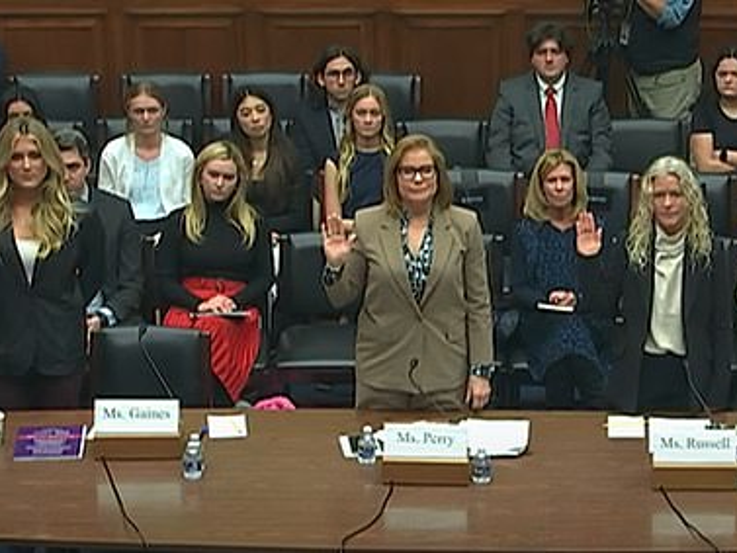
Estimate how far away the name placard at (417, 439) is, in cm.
479.7
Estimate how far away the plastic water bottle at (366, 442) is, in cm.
499.2
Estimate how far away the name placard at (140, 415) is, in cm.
498.4
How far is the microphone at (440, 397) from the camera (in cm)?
577.3
